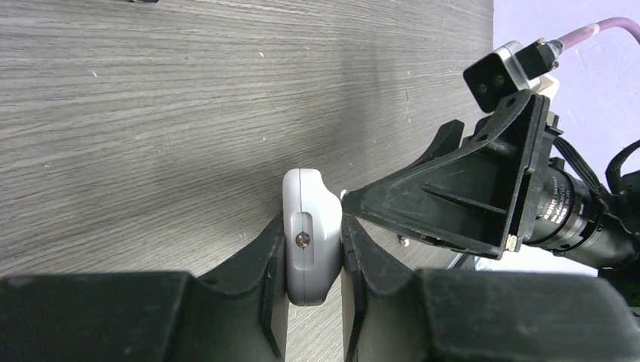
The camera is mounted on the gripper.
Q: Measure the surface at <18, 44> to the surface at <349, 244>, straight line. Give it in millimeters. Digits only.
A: 143
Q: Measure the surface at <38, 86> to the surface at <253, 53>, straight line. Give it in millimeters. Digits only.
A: 111
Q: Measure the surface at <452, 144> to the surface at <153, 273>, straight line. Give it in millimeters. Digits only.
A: 248
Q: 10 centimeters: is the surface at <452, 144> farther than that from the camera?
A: Yes.
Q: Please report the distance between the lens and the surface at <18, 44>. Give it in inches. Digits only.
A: 4.8
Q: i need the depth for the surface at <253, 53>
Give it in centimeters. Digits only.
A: 20.2
